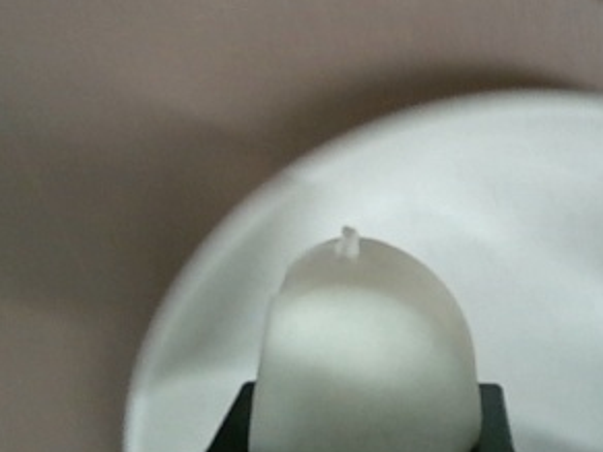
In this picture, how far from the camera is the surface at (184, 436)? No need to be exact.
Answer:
Roughly 22 centimetres.
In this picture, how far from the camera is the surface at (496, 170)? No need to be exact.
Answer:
Roughly 20 centimetres.
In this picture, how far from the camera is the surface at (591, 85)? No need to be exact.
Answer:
Roughly 20 centimetres.
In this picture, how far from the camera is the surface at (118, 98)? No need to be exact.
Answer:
Roughly 20 centimetres.
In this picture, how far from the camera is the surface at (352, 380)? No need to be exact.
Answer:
Roughly 12 centimetres.
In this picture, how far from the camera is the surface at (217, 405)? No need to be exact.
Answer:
Roughly 22 centimetres.
